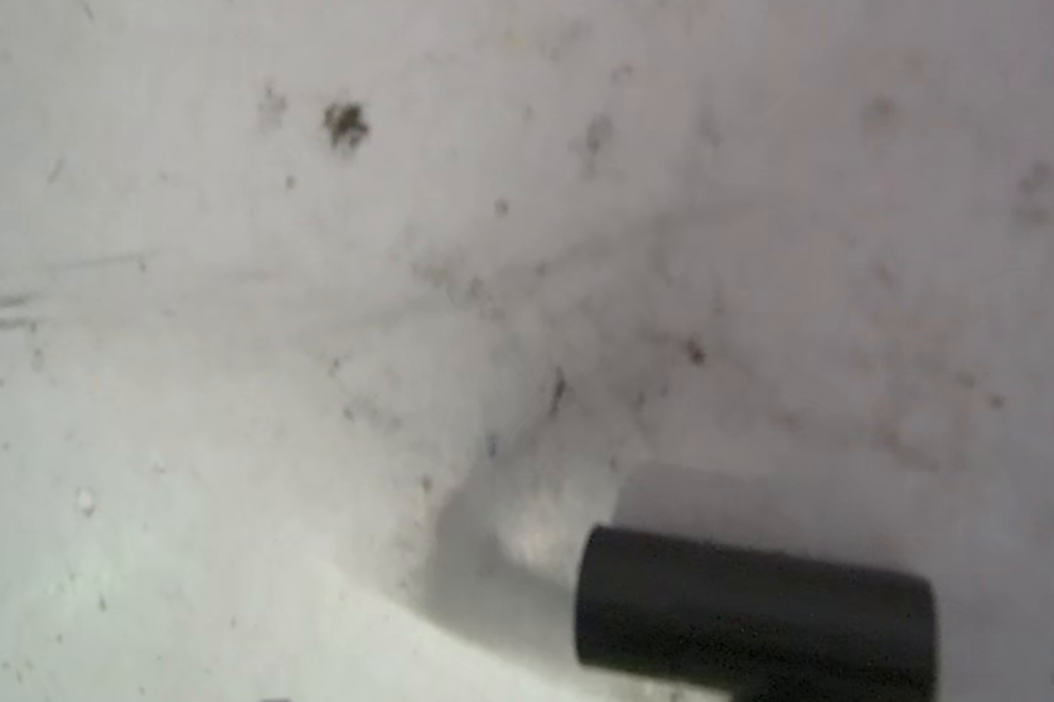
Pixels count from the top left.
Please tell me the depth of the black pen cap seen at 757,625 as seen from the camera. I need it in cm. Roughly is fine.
8 centimetres
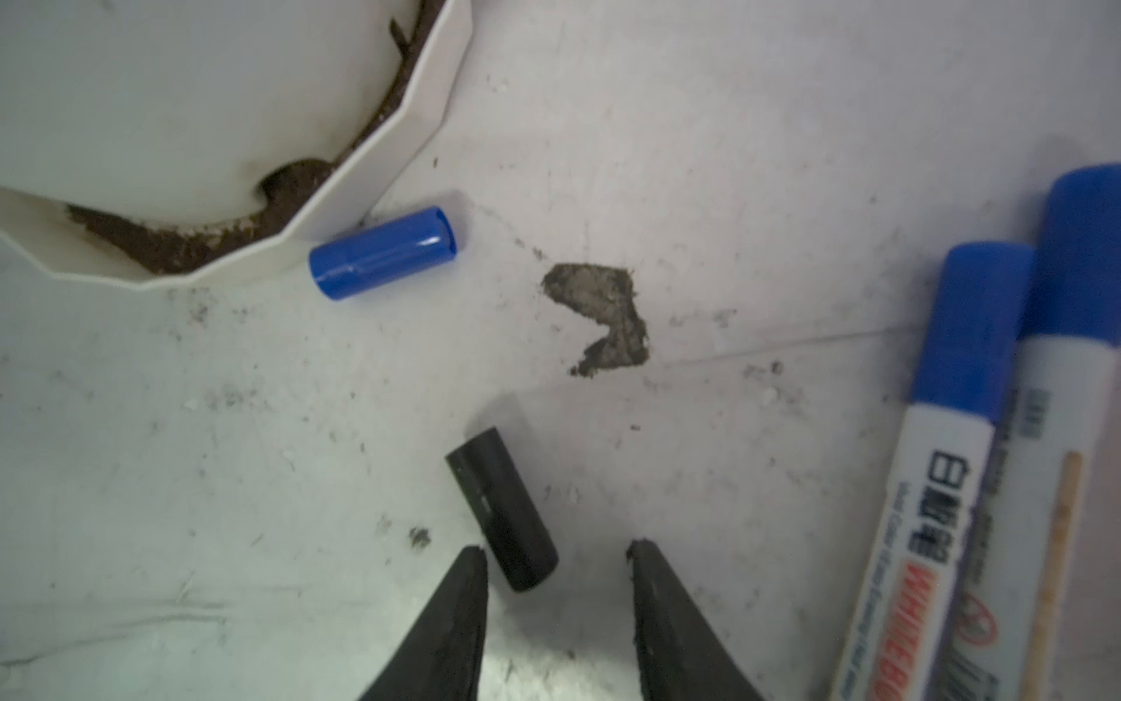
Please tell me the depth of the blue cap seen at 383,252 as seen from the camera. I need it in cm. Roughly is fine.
10 centimetres
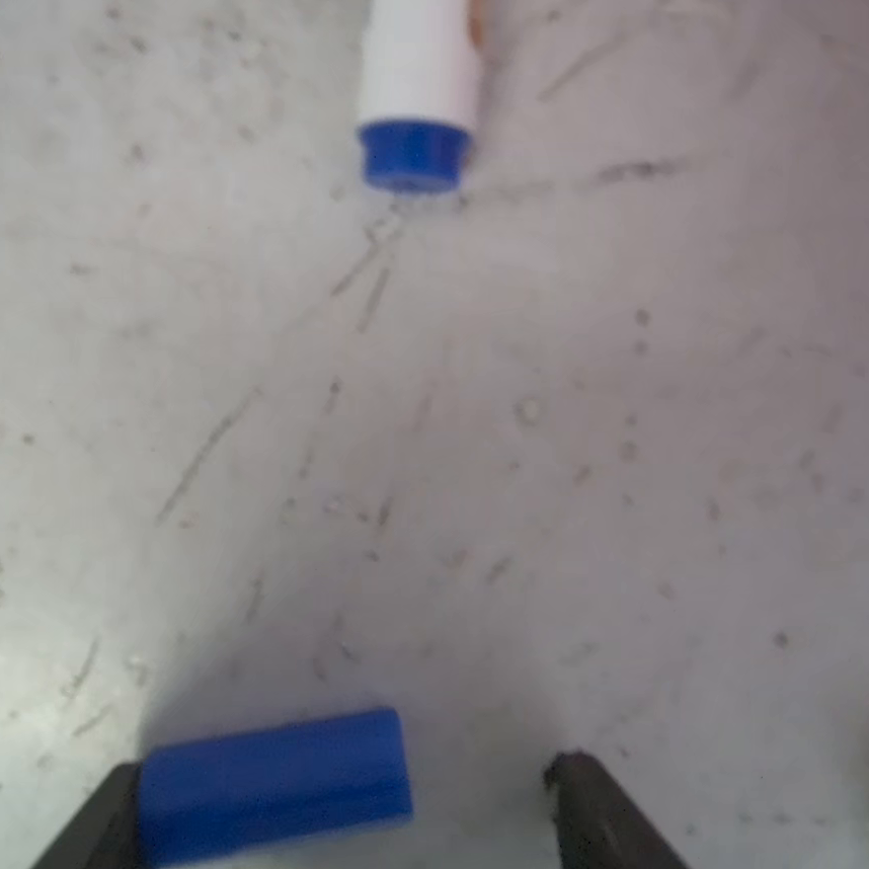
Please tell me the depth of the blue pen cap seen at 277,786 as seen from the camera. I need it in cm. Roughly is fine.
9 centimetres
